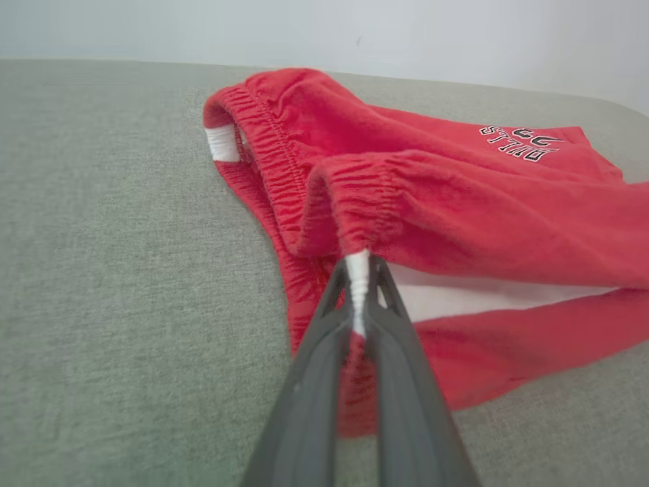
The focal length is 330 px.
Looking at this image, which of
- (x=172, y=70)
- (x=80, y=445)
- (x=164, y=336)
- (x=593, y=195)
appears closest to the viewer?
(x=80, y=445)

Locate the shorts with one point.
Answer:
(496, 224)

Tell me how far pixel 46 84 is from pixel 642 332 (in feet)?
1.358

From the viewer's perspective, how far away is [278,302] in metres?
0.141

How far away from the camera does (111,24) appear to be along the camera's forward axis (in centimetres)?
43.1

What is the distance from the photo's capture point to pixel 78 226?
15.4cm

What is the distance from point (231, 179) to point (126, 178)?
0.055 m

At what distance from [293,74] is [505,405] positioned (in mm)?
185

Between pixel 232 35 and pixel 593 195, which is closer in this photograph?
pixel 593 195

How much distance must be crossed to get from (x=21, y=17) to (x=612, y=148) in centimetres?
69.2

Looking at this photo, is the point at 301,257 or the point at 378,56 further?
the point at 378,56

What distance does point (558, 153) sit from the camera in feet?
0.788

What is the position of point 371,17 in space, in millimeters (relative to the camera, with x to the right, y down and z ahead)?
(70, -334, 489)

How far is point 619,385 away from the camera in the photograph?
0.135 m

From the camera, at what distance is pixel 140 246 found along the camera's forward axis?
0.151m

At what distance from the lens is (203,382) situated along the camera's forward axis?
11.8 centimetres

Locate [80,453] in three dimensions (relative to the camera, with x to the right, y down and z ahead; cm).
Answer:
(-7.5, 6.5, 10.1)

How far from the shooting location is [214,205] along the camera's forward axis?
0.173 m
